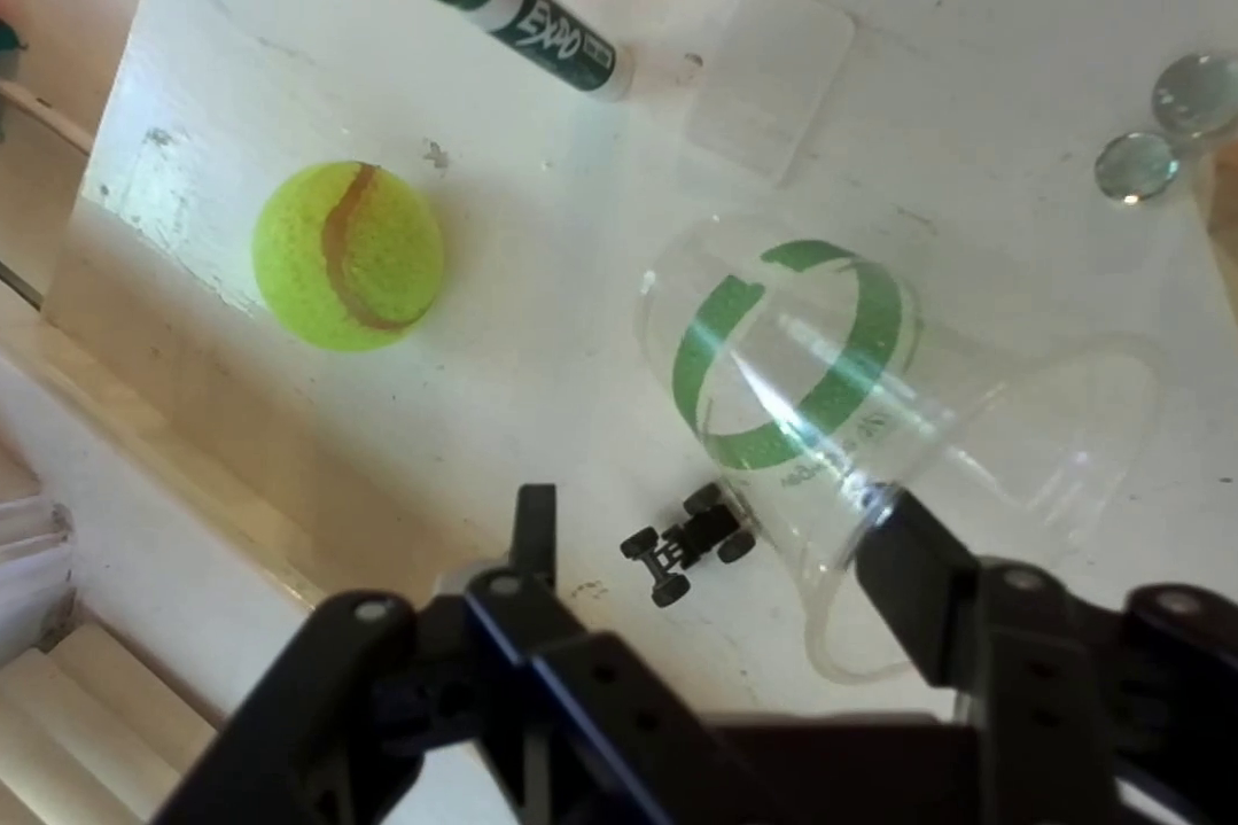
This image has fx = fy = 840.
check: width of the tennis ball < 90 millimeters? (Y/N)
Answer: Y.
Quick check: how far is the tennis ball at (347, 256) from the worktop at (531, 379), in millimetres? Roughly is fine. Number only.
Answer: 79
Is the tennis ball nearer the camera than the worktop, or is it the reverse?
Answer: tennis ball
